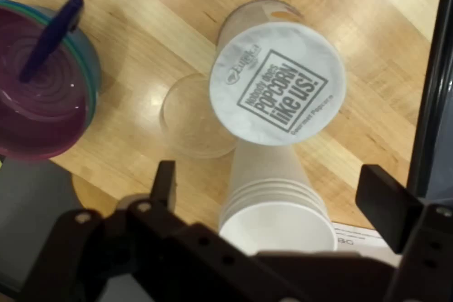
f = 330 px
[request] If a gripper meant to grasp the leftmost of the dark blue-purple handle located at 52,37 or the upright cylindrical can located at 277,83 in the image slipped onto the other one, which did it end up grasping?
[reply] The upright cylindrical can
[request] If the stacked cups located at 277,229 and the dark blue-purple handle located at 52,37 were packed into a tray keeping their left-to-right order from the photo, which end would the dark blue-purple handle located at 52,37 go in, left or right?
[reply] Left
